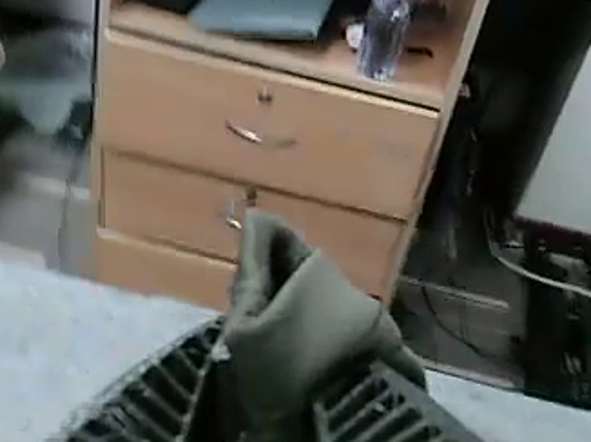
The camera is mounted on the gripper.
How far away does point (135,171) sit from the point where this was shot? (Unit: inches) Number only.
51.2
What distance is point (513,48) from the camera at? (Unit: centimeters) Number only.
166.1
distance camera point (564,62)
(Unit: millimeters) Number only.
1630
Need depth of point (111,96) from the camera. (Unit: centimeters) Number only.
122.5
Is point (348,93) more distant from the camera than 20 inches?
yes
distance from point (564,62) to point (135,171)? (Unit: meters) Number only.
0.887
